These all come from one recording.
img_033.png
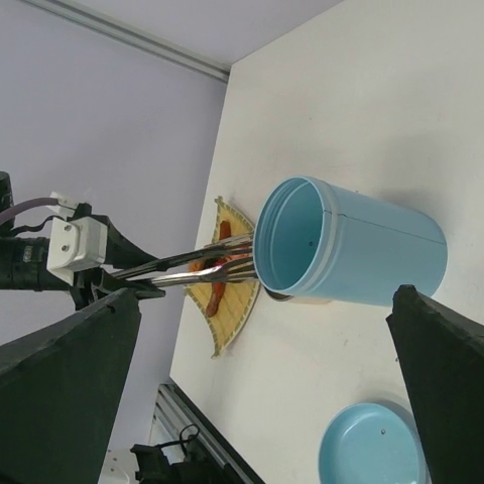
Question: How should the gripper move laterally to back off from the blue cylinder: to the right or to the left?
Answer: Left.

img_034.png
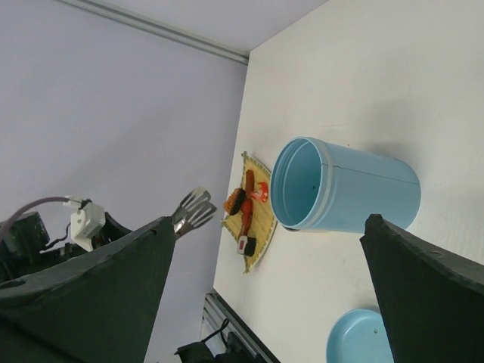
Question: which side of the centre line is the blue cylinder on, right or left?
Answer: Right.

